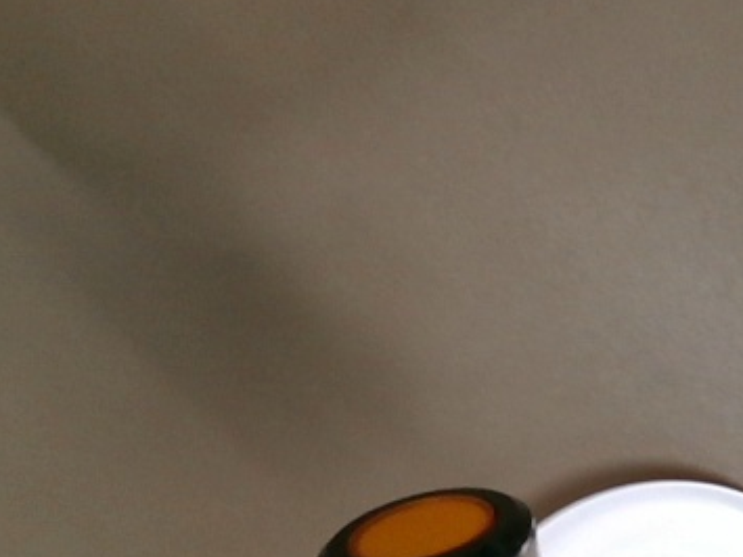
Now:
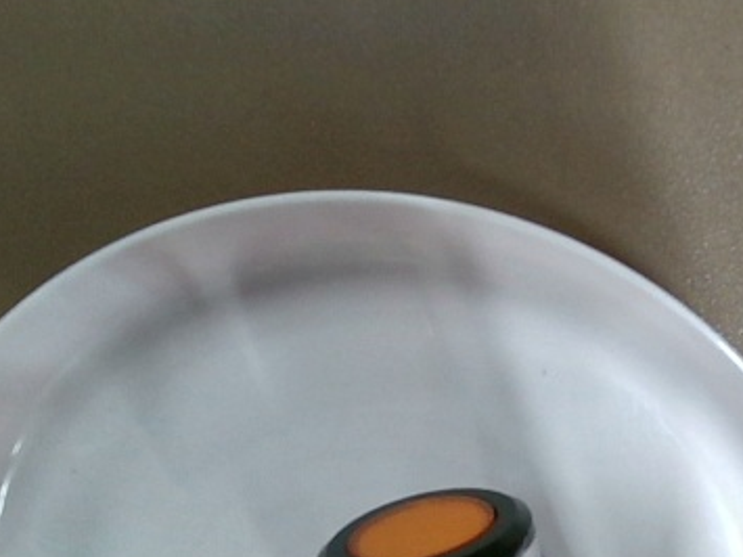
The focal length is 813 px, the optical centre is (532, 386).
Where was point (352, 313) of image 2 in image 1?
[588, 535]
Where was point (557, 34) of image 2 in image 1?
[623, 402]
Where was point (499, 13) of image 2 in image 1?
[598, 404]
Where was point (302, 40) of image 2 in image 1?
[529, 446]
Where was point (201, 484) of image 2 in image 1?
out of view
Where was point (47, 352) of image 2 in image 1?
out of view
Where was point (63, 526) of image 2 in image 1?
out of view
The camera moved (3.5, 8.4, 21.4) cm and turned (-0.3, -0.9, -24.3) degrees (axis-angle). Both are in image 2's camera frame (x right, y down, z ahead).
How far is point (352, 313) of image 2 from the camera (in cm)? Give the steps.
In image 1: (588, 535)
Lens distortion: small
Corrected for the turn = (588, 535) rotated by (0.3, 0.9, 24.3) degrees = (535, 543)
Parallax in y = 543 - 313 = 230 px
Pixels from centre = 543 - 386 = 157 px
Depth = (focal length * move down - pixels from centre * move ahead) / parallax = (813 * 8.4 - 157 * 21.4) / 230 = (6829.2 - 3359.8) / 230 = 3469.4 / 230 = 15.1 cm
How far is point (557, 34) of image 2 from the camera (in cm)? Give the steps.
In image 1: (623, 402)
Lens distortion: small
Corrected for the turn = (623, 402) rotated by (0.3, 0.9, 24.3) degrees = (622, 437)
Parallax in y = 437 - 34 = 403 px
Pixels from centre = 437 - 386 = 51 px
Depth = (focal length * move down - pixels from centre * move ahead) / parallax = (813 * 8.4 - 51 * 21.4) / 403 = (6829.2 - 1091.4) / 403 = 5737.8 / 403 = 14.2 cm
